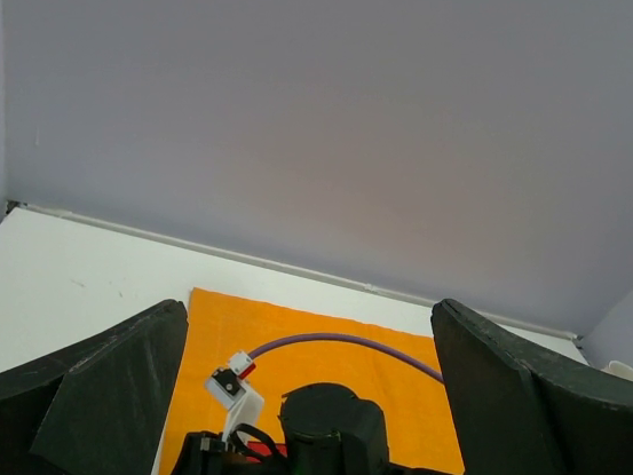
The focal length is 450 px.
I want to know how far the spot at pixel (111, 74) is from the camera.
61 cm

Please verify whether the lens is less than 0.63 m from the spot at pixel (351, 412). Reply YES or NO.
YES

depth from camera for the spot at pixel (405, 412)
61 cm

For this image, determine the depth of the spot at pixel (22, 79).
61 cm

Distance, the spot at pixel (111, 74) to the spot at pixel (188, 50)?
11 cm

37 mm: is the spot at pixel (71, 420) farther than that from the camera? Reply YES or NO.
YES

